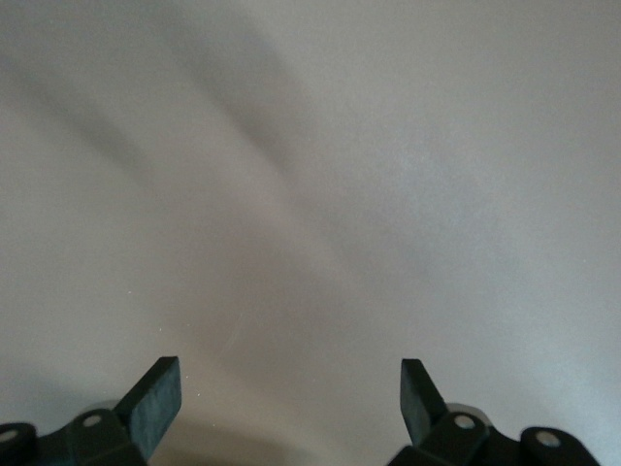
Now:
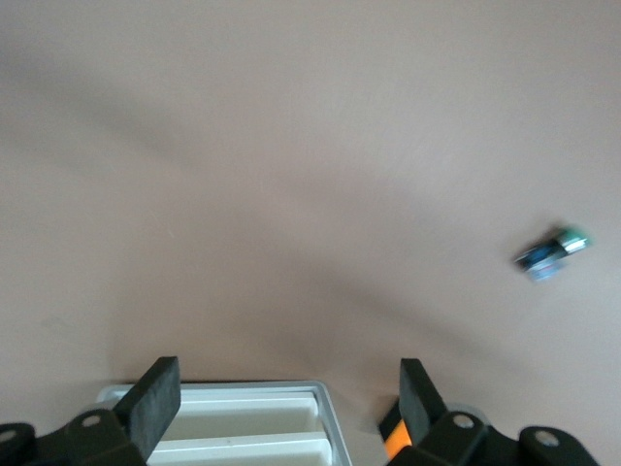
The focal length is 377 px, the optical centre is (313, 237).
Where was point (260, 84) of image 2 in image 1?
[354, 303]
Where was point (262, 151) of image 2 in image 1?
[327, 357]
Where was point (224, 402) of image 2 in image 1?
out of view
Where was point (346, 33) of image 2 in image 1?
[467, 282]
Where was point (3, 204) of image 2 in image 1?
[25, 336]
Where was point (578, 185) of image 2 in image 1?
out of view
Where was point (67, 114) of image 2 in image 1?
[131, 278]
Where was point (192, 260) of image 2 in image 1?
[210, 423]
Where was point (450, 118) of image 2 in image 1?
[531, 372]
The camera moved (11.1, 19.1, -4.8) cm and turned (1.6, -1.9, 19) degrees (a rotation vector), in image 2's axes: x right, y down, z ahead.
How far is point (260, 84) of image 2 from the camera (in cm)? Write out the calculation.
Same point in image 1: (354, 303)
Lens distortion: small
With the camera's turn undone = (354, 303) rotated by (-1.6, 1.9, -19) degrees = (388, 295)
Shift in y = 295 − 84 = 211 px
Pixels from centre = 295 − 237 = 58 px
Depth = (focal length × move down − pixels from centre × move ahead) / shift = (377 × 19.1 − 58 × (-4.8)) / 211 = (7200.7 − (-278.4)) / 211 = 7479.1 / 211 = 35.4 cm
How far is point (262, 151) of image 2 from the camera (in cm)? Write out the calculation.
Same point in image 1: (327, 357)
Lens distortion: small
With the camera's turn undone = (327, 357) rotated by (-1.6, 1.9, -19) degrees = (380, 356)
Shift in y = 356 − 151 = 205 px
Pixels from centre = 356 − 237 = 119 px
Depth = (focal length × move down − pixels from centre × move ahead) / shift = (377 × 19.1 − 119 × (-4.8)) / 205 = (7200.7 − (-571.2)) / 205 = 7771.9 / 205 = 37.9 cm
